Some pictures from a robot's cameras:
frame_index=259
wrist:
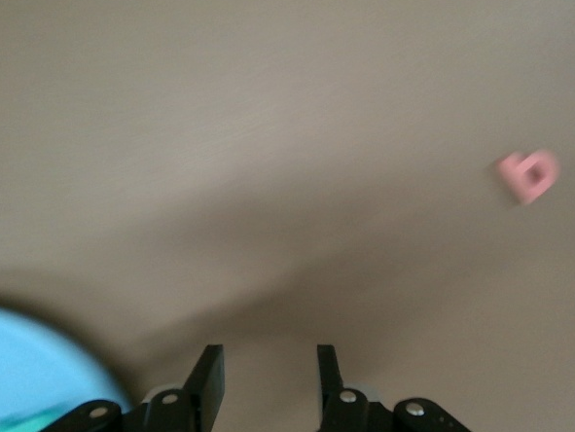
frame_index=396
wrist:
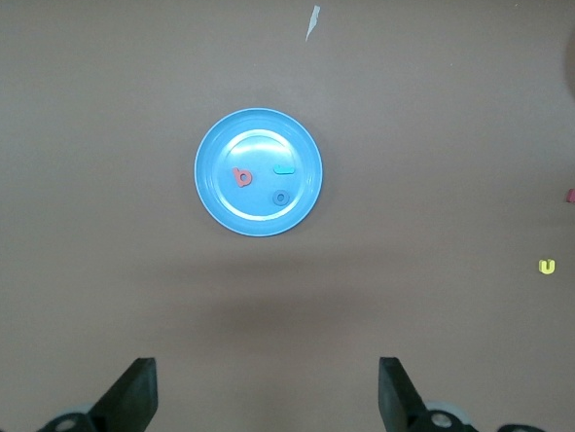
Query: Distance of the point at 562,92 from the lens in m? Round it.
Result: 0.60 meters
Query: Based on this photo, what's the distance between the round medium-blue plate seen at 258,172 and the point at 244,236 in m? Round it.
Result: 0.11 meters
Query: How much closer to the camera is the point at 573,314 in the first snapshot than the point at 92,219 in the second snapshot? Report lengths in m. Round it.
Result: 0.37 meters
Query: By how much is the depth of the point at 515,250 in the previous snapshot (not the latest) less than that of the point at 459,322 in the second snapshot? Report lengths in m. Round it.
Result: 0.41 meters
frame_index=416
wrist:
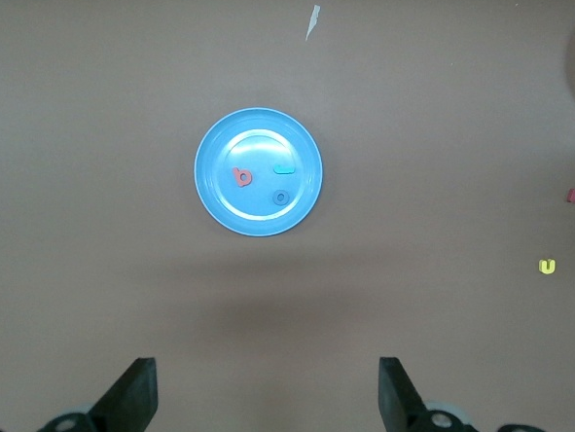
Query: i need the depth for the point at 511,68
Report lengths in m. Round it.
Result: 0.60 meters
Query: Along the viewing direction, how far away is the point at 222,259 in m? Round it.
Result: 0.62 meters
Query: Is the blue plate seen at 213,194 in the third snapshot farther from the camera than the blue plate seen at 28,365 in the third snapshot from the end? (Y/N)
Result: Y
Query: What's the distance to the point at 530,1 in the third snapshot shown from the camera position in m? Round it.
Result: 0.58 meters
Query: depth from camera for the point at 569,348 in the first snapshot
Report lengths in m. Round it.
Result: 0.24 meters
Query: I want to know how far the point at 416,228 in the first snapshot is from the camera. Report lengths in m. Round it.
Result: 0.22 meters
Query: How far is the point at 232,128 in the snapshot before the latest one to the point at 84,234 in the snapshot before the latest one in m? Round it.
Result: 0.30 meters
